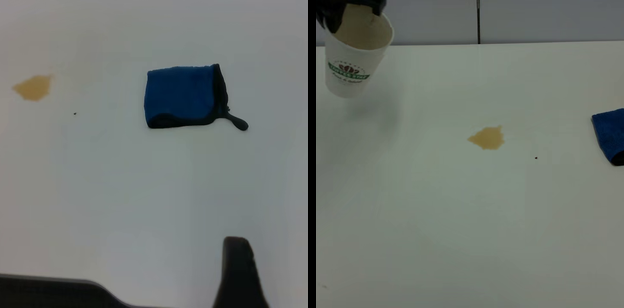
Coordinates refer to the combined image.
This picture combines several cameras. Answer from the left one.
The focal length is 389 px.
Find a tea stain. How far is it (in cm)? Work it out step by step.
Position in the image: (34, 88)
Endpoints: (20, 95), (50, 81)
Apparent size = sqrt((50 - 20)^2 + (95 - 81)^2) = 33 px
Real size: about 5.1 cm
Depth = focal length * real size / apparent size = 389 * 5.1 / 33 = 60.1 cm
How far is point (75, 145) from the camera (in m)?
0.57
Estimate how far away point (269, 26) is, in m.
0.68
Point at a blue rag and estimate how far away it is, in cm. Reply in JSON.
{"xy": [181, 96], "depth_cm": 59.2}
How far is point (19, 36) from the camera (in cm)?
69.1
